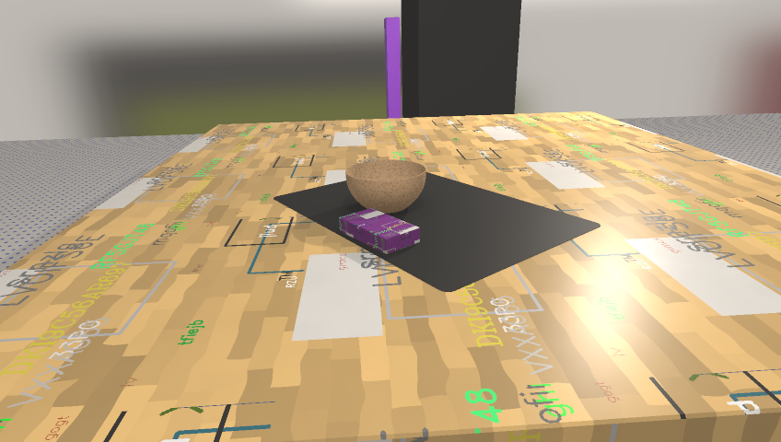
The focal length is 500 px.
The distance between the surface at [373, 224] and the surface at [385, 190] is 68mm.
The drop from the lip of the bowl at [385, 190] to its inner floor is 49mm.
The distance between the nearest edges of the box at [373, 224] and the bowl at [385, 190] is 14mm.
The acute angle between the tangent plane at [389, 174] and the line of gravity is 17 degrees.
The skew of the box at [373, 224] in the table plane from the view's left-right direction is 51 degrees.
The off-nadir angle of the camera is 69 degrees.
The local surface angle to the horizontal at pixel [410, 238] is 90 degrees.
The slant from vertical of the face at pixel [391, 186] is 4 degrees.
